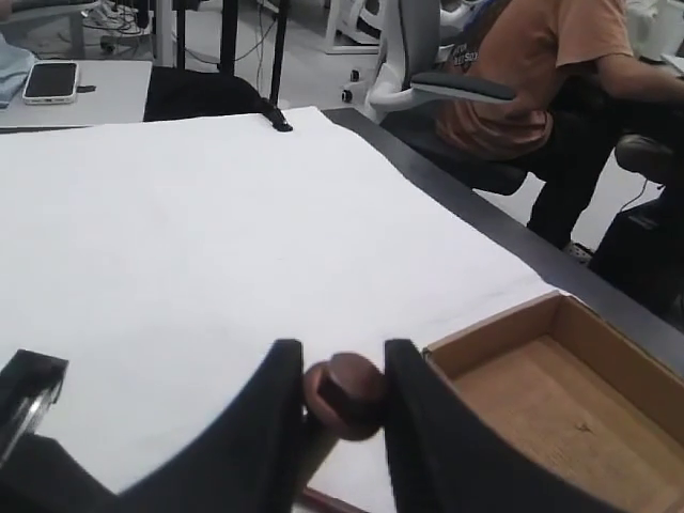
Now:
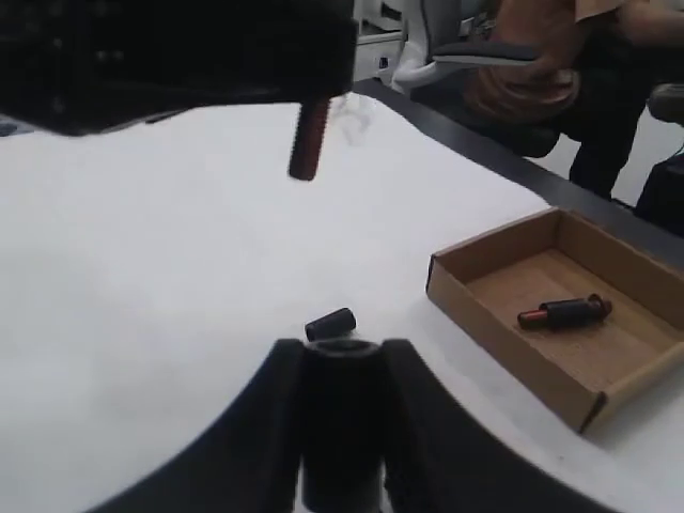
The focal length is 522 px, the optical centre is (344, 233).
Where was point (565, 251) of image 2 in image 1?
[562, 340]
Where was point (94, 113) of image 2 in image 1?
moved
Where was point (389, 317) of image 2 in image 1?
hidden
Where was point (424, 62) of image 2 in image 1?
[401, 87]
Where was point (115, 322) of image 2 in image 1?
hidden
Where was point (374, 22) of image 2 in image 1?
[348, 34]
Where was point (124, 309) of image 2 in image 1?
hidden
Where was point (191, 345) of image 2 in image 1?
[118, 455]
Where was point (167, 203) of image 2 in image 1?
[107, 245]
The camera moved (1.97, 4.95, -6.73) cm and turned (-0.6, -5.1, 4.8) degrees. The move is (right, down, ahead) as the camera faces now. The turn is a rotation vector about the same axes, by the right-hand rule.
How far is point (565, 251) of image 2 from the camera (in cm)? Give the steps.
Same point in image 1: (562, 340)
Lens distortion: small
Corrected for the turn = (562, 340) rotated by (0.6, 5.1, -4.8) degrees = (627, 317)
Parallax in y = 317 − 251 = 66 px
Pixels from centre = 317 − 233 = 84 px
Depth = (focal length × move down − pixels from centre × move ahead) / parallax = (522 × 4.95 − 84 × (-6.73)) / 66 = (2583.9 − (-565.32)) / 66 = 3149.22 / 66 = 47.7 cm
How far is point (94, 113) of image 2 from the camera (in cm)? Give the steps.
Same point in image 1: it moved, so can't triangulate
Depth by eye ≈ 14.4 cm
